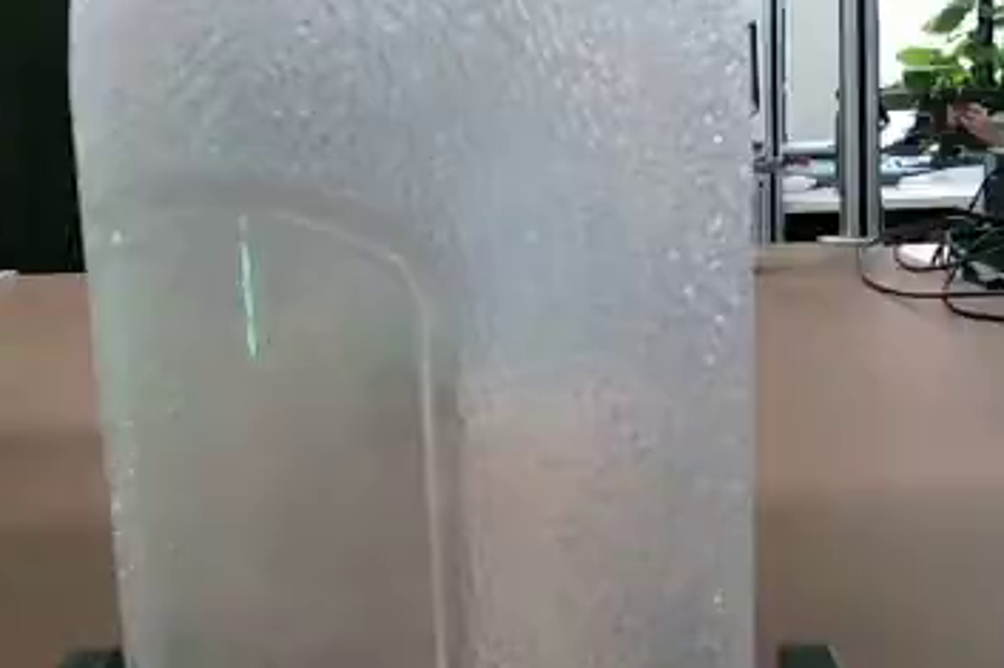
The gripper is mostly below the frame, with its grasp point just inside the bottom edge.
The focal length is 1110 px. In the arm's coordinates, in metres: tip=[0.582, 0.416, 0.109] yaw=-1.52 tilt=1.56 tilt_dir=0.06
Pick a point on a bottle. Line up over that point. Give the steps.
Bottle: pixel (422, 299)
Where the gripper would land: below the image
Error right in the image ≈ -0.001 m
Error up in the image ≈ -0.031 m (as if seen from straight overhead; perspective puts the point's pixel above the landing spot)
Image right, in the arm's axes = (cos(yaw), sin(yaw)) = (cos(-1.52), sin(-1.52)) = (0.051, -0.999)
Image up, in the arm's axes = (-sin(yaw), cos(yaw)) = (0.999, 0.051)
Move = error right · image right + error up · image up = -0.001 · (0.051, -0.999) + (-0.031) · (0.999, 0.051) = (-0.031, -0.001) m
Goal = tip + move = (0.582, 0.416) + (-0.031, -0.001) = (0.551, 0.415) m
Length of the move = √((-0.031)² + (-0.001)²) = 0.031 m
Lined up before the move (within 0.02 m)? 0.031 ≥ 0.02, so no
